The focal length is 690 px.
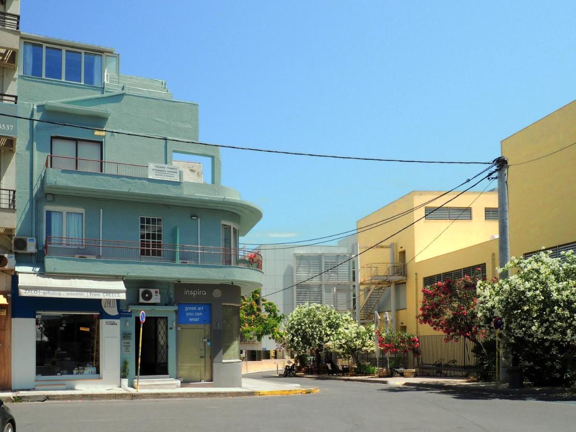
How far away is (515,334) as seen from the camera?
2347cm

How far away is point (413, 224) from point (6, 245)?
2968 cm

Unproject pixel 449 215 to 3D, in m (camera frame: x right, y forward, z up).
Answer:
(11.54, 49.62, 0.05)

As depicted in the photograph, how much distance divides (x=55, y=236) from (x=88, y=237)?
4.06ft

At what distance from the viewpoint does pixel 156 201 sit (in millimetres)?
27844

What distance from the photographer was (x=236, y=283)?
29.7 meters

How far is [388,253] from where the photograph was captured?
54.5 m

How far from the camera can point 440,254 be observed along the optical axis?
157 feet

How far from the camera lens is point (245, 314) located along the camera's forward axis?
2539 inches

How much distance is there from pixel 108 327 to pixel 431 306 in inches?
581

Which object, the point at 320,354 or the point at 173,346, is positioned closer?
the point at 173,346

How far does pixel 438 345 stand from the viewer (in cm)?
4034

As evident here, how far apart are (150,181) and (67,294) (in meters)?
5.43

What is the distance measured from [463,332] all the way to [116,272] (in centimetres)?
1550

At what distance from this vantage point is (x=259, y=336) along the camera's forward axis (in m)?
64.4

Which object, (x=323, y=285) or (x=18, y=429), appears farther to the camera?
(x=323, y=285)

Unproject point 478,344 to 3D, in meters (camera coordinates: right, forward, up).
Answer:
(8.48, 30.84, -5.74)

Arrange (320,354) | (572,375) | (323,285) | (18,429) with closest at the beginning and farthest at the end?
(18,429) < (572,375) < (320,354) < (323,285)

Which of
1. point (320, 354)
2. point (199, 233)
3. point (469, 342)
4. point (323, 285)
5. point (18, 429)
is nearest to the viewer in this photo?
point (18, 429)

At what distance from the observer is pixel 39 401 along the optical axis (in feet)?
71.5

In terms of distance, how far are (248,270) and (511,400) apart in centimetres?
1281

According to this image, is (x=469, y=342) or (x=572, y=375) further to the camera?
(x=469, y=342)

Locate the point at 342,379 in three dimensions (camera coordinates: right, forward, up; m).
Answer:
(3.02, 38.75, -9.17)
